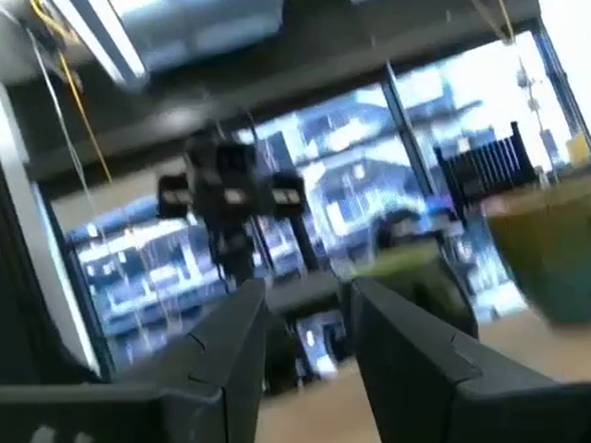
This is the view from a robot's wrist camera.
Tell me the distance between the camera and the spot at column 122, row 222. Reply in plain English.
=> Approximately 3.53 m.
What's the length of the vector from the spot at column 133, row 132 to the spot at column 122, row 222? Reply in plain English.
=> That's roughly 0.76 m.
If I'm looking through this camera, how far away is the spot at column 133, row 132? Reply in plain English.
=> Depth: 3.56 m.
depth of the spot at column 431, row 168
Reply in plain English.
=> Depth: 3.83 m.
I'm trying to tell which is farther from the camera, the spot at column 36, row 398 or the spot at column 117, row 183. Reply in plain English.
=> The spot at column 117, row 183 is the more distant one.
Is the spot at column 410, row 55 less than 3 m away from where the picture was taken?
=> Nope
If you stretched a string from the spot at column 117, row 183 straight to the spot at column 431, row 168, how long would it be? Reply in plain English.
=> 2.68 m or so.
